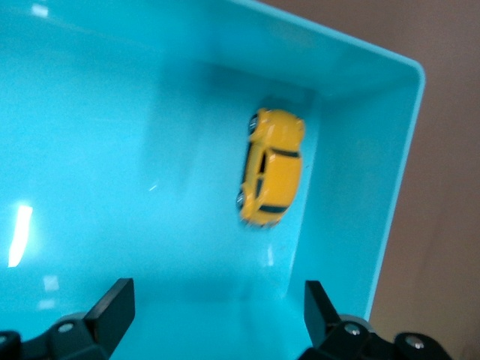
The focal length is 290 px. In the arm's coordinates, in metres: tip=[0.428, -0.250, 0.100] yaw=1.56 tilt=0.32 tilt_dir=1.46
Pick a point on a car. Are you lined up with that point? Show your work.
Car: pixel (271, 166)
Going straight down, the gripper lands at: (191, 230)
Error right in the image ≈ 0.065 m
Error up in the image ≈ 0.059 m
Image right, in the arm's axes = (cos(yaw), sin(yaw)) = (cos(1.56), sin(1.56)) = (0.011, 1.000)
Image up, in the arm's axes = (-sin(yaw), cos(yaw)) = (-1.000, 0.011)
Move = error right × image right + error up × image up = 0.065 × (0.011, 1.000) + 0.059 × (-1.000, 0.011) = (-0.058, 0.066) m
Target = tip + move = (0.428, -0.250) + (-0.058, 0.066) = (0.370, -0.184) m
Length of the move = √((-0.058)² + 0.066²) = 0.088 m
Lined up (within 0.02 m)? 0.088 ≥ 0.02, so no
